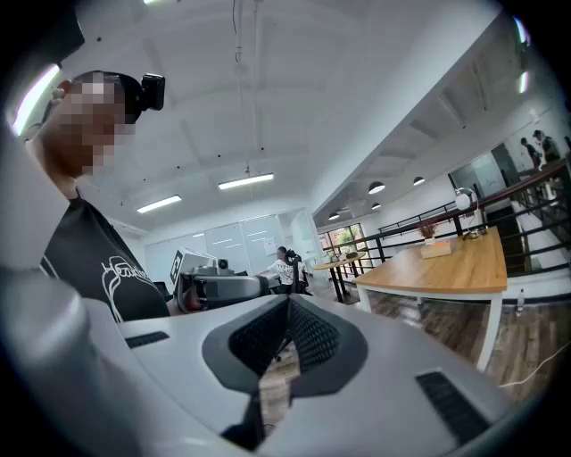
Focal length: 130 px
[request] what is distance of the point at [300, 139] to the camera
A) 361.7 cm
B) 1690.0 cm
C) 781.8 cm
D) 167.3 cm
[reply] A
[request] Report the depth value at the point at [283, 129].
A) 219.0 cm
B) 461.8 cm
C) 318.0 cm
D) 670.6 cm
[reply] C
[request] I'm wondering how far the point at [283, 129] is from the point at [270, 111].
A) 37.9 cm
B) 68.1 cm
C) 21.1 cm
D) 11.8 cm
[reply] B
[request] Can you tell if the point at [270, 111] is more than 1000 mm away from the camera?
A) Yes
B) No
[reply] A
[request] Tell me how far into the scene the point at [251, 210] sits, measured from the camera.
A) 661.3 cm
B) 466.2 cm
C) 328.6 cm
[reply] B
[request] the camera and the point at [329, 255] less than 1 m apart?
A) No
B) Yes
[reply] A
